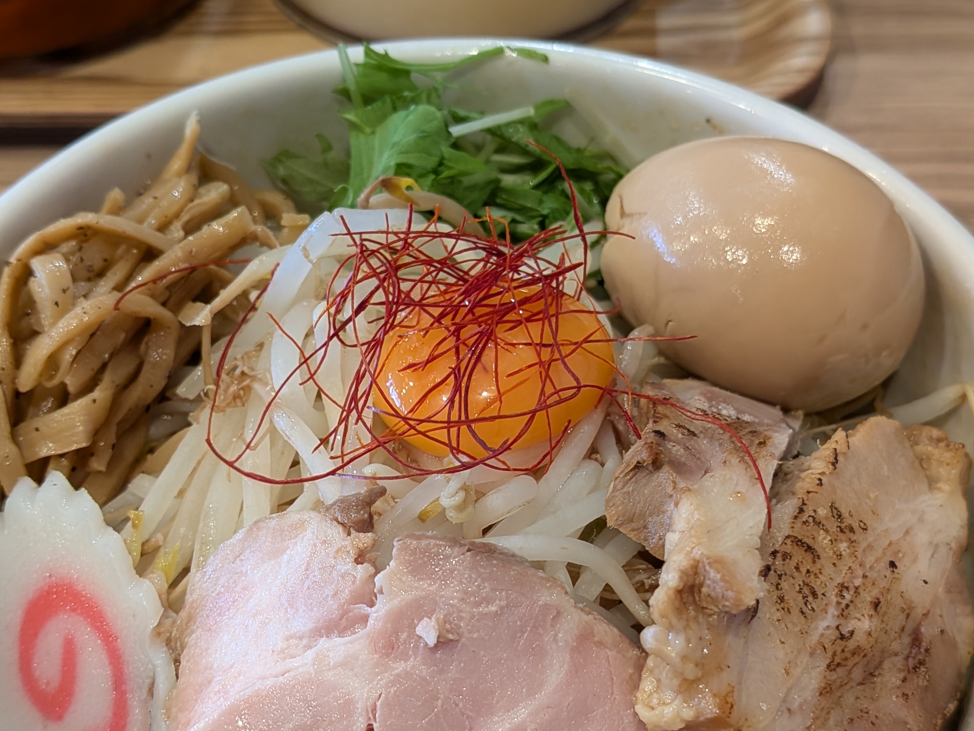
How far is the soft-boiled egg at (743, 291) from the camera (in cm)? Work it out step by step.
Edges: (603, 277), (925, 279)
Real size ≈ 5.7 cm
Size in pixels = sqrt((925 - 603)^2 + (279 - 277)^2) = 322 px
Focal length ≈ 1230 px
Depth = focal length * real size / size in pixels = 1230 * 5.7 / 322 = 21.8 cm
